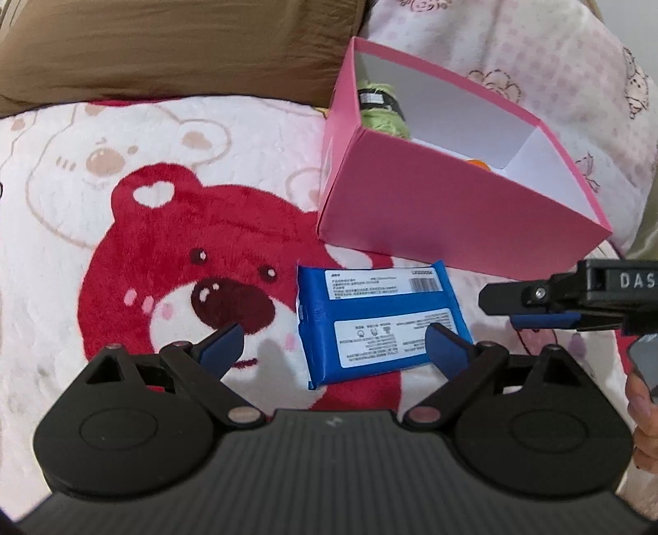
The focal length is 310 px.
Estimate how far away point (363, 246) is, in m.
0.247
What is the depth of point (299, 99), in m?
0.341
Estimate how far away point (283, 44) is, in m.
0.284
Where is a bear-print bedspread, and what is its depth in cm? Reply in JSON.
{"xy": [151, 225], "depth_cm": 20.2}
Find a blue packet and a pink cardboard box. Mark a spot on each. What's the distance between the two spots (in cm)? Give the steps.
Blue packet: at (364, 322), depth ~ 19.2 cm
Pink cardboard box: at (526, 218), depth ~ 20.4 cm
Difference in the image plane ~ 14.9 cm
Depth difference = 20.4 - 19.2 = 1.2 cm
Distance = sqrt(difference in the image plane**2 + depth difference**2) = sqrt(14.9**2 + 1.2**2) = 14.9 cm
